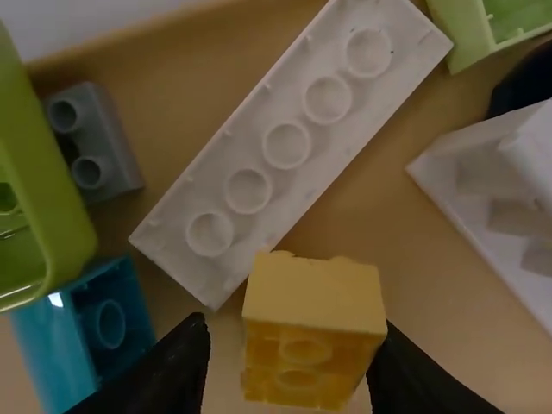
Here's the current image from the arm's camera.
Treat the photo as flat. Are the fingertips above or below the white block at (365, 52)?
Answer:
The fingertips appear below the white block at (365, 52) in the photo.
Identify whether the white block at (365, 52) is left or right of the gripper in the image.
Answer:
To bring the tool in line with the white block at (365, 52), nudge it right.
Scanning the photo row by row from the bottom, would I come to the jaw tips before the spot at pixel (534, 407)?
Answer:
No.
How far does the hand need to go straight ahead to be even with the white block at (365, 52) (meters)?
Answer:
The axial distance from the jaws to the white block at (365, 52) is 0.03 m.
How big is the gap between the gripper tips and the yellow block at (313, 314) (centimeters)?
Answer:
The gap between the jaw tips and the yellow block at (313, 314) is about 3 cm.
